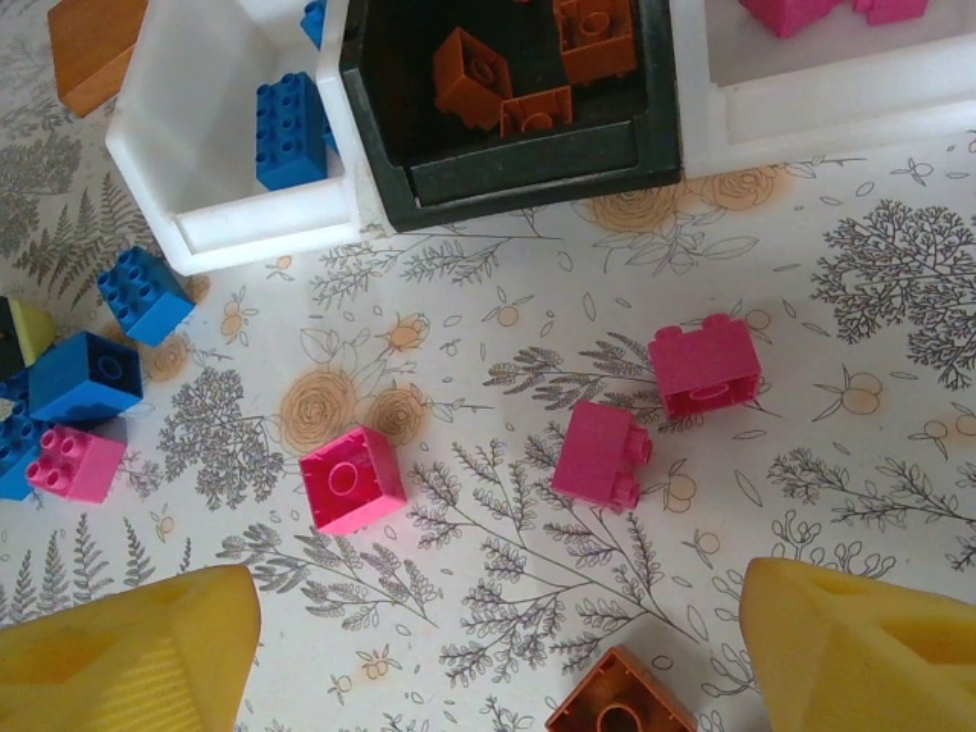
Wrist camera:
**Question:** With respect to the gripper's fingertips, which is closer: the pink brick @ <354, 487> or the orange-brown lego @ <473, 83>?
A. the pink brick B. the orange-brown lego
**Answer:** A

**Question:** Vertically in the frame, which direction is the magenta brick @ <77, 465> from the orange-brown lego @ <473, 83>: down or up?
A. down B. up
**Answer:** A

**Question:** To place the magenta brick @ <77, 465> at the orange-brown lego @ <473, 83>, which direction across the image would it travel, left or right?
A. left B. right
**Answer:** B

